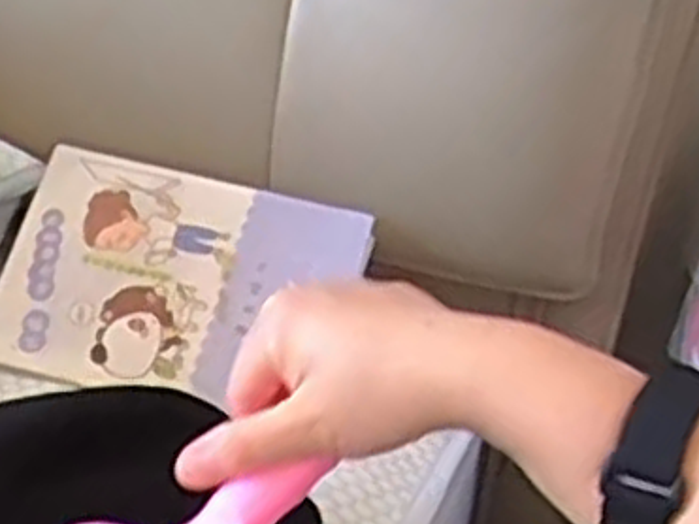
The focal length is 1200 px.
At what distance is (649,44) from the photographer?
679 millimetres

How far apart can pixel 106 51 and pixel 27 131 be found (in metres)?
0.080

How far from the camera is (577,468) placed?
0.417 metres

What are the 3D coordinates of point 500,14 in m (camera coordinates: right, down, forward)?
(0.083, -0.136, 0.664)

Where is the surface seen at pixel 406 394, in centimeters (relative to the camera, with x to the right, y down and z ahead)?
(2.1, 4.8, 43.6)

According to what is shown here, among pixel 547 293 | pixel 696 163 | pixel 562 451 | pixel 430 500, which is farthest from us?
pixel 696 163

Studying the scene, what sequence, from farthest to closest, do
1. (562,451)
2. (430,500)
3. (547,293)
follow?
(547,293), (430,500), (562,451)

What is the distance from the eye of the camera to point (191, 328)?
0.678 metres

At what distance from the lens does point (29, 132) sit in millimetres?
755

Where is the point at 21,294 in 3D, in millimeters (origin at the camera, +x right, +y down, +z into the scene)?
(-188, 19, 695)

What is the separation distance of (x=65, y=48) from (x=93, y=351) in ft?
0.610

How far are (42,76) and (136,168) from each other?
0.267ft

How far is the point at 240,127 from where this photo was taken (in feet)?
2.325

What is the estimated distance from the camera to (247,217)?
2.295 feet

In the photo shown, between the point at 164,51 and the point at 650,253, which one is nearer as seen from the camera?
the point at 164,51

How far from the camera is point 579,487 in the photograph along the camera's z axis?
1.373ft

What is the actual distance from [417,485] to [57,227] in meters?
0.260

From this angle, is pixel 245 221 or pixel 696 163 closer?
pixel 245 221

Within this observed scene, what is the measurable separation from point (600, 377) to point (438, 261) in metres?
0.320

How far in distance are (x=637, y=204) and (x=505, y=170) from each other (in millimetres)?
87

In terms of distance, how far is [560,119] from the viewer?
0.685 m

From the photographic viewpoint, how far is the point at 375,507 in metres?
0.618

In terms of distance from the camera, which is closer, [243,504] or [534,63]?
[243,504]
